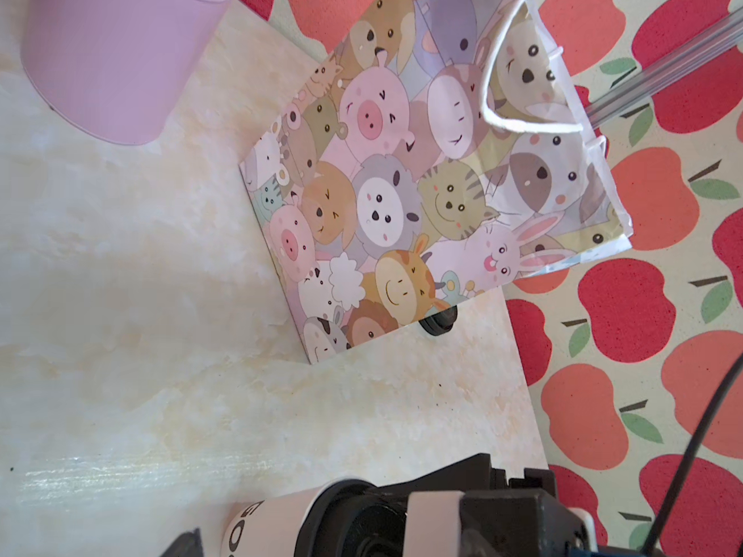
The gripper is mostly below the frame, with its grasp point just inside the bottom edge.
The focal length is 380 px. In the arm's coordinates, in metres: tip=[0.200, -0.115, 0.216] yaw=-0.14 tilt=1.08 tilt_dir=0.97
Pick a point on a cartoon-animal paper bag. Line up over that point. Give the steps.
Cartoon-animal paper bag: at (427, 174)
Going straight down, the gripper lands at: (106, 537)
Offset right in the picture ~ 0.113 m
Offset up in the picture ~ 0.215 m
Picture right, in the arm's axes = (cos(yaw), sin(yaw)) = (cos(-0.14), sin(-0.14)) = (0.990, -0.140)
Picture up, in the arm's axes = (-sin(yaw), cos(yaw)) = (0.140, 0.990)
Move = offset right * picture right + offset up * picture up = 0.113 * (0.990, -0.140) + 0.215 * (0.140, 0.990) = (0.142, 0.197) m
Goal = tip + move = (0.200, -0.115) + (0.142, 0.197) = (0.342, 0.082) m
Length of the move = sqrt(0.142**2 + 0.197**2) = 0.243 m
Lined up to begin with (within 0.02 m)? 0.243 >= 0.02, so no
